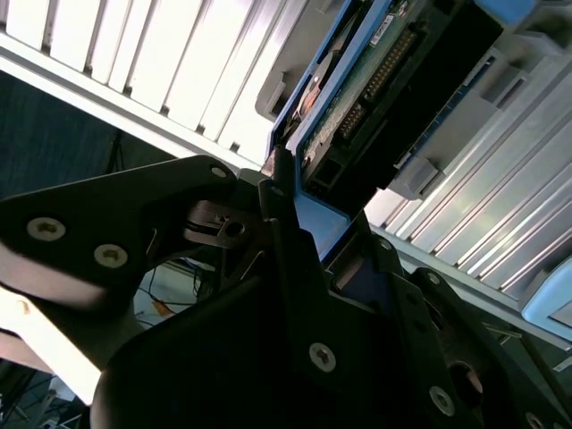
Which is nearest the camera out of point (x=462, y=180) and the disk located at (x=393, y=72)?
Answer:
The disk located at (x=393, y=72).
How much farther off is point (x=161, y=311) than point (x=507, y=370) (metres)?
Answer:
About 1.394 metres.
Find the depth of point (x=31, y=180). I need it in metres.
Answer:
About 1.346 metres.
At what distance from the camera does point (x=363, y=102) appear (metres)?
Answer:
About 0.123 metres.
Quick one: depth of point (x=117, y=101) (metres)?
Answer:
About 0.358 metres.
